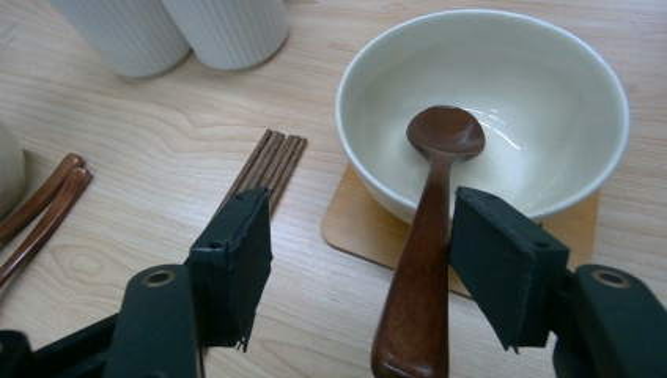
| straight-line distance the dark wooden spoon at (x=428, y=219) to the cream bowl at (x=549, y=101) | 5 inches |
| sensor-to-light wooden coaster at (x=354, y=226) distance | 8 inches |
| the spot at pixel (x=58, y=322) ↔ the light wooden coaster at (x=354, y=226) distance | 7 inches |
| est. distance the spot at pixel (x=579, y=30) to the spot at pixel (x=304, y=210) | 9 inches |
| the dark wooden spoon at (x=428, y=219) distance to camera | 4 inches |
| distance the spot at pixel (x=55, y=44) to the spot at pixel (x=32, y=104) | 3 inches |
